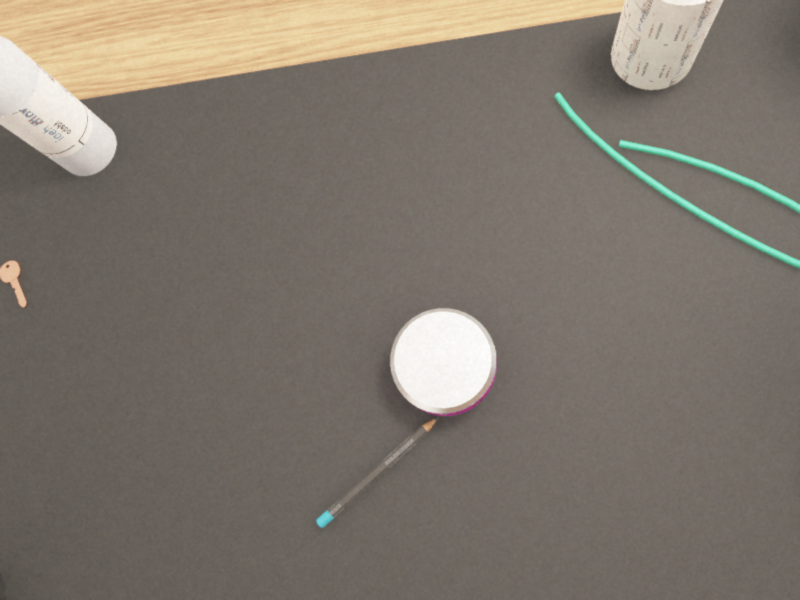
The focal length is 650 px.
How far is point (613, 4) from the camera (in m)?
1.626
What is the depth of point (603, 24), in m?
0.607
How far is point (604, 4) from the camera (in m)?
1.630
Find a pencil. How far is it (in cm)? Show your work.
Position in the image: (375, 474)
Edges: (318, 524), (437, 417)
Size in pixels = √((437 − 318)² + (524 − 417)²) = 160 px
Physical size ≈ 12.9 cm
Depth = focal length × physical size / size in pixels = 650 × 12.9 / 160 = 52.4 cm
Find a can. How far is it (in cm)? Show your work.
Position in the image: (443, 362)
Edges: (443, 308), (443, 415)
Size in pixels = 415 − 308 = 107 px
Physical size ≈ 8.5 cm
Depth = focal length × physical size / size in pixels = 650 × 8.5 / 107 = 51.6 cm
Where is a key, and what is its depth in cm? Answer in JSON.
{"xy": [13, 279], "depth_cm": 62.8}
